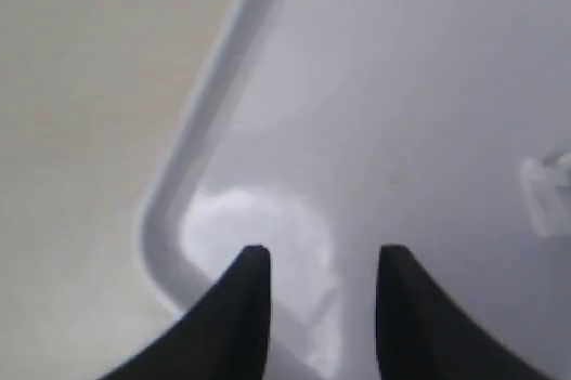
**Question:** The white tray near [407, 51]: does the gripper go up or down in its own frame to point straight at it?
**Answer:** Move the gripper up.

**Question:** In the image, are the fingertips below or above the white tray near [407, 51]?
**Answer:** In the image, the fingertips are below the white tray near [407, 51].

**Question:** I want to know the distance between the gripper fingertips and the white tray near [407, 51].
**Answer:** Distance is 108 millimeters.

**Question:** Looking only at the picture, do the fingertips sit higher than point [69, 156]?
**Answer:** No.

